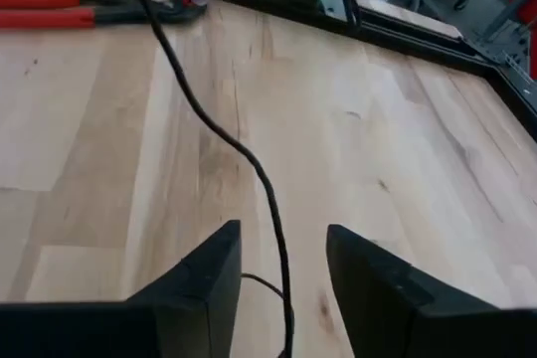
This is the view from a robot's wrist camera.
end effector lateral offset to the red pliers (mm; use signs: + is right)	-204
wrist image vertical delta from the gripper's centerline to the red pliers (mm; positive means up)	88
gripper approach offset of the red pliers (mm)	199
